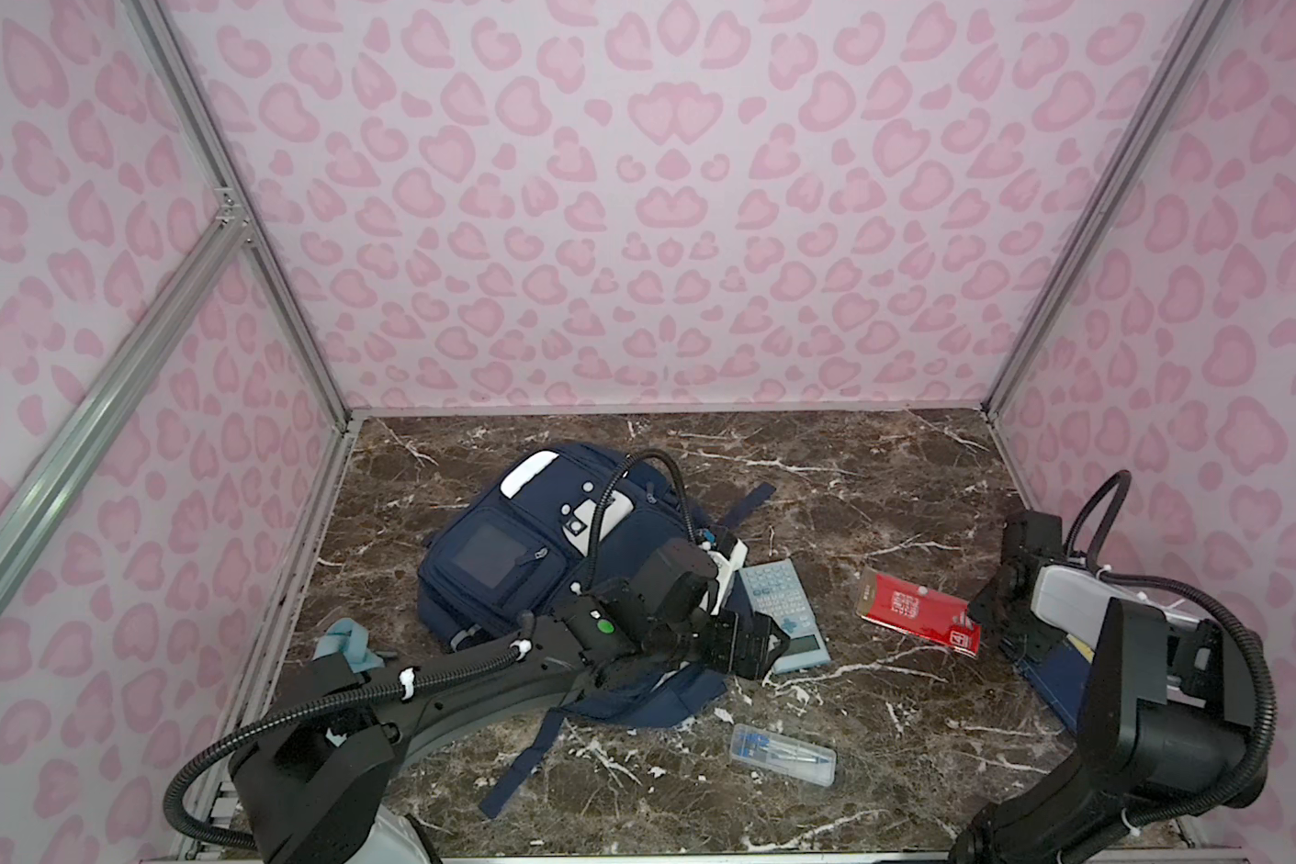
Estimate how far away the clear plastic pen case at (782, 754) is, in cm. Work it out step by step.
Physical size ~ 13.4 cm
Opposite edges: (729, 738), (836, 770)
Size in pixels = sqrt((836 - 729)**2 + (770 - 738)**2) = 112 px
Focal length ~ 690 px
Distance = focal length * physical size / size in pixels = 690 * 13.4 / 112 = 82.6 cm
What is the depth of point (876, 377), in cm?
122.2
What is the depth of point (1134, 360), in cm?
94.4
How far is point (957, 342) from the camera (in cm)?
116.6
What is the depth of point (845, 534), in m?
1.058
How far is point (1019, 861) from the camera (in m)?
0.623
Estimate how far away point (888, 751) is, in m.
0.854
